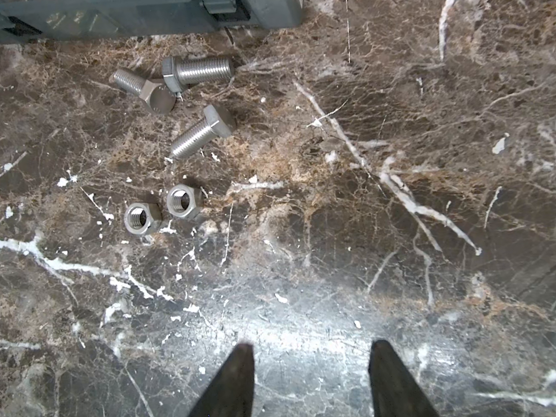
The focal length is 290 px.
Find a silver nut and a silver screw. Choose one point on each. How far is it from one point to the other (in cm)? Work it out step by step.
Silver nut: at (141, 218), depth ≈ 23.6 cm
Silver screw: at (218, 125), depth ≈ 20.5 cm
Difference across the image ≈ 9.8 cm
Depth difference = 23.6 - 20.5 = 3.1 cm
Straight-line distance = sqrt(difference across the image^2 + depth difference^2) = sqrt(9.8^2 + 3.1^2) = 10.3 cm
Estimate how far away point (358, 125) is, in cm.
20.9
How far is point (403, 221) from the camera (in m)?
0.200
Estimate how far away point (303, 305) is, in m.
0.210
